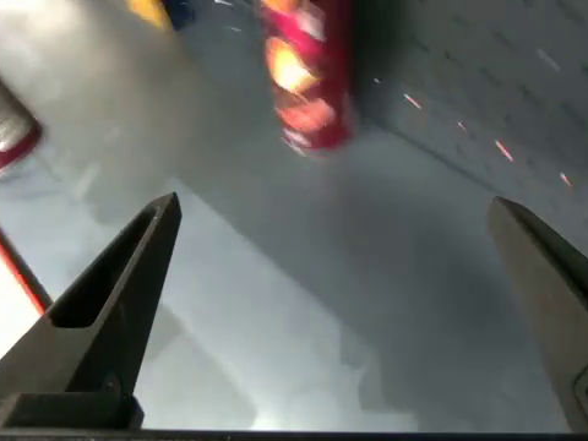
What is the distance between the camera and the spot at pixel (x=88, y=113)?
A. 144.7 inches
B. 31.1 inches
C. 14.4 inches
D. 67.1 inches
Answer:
C.
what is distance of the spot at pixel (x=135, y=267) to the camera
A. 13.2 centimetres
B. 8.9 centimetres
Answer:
B.
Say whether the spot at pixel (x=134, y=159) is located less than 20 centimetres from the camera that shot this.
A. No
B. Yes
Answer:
A.
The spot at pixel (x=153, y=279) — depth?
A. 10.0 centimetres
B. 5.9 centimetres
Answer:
A.
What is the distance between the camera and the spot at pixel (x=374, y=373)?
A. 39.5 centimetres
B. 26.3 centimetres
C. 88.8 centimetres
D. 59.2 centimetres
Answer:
B.
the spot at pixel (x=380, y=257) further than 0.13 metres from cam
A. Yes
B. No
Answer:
A.
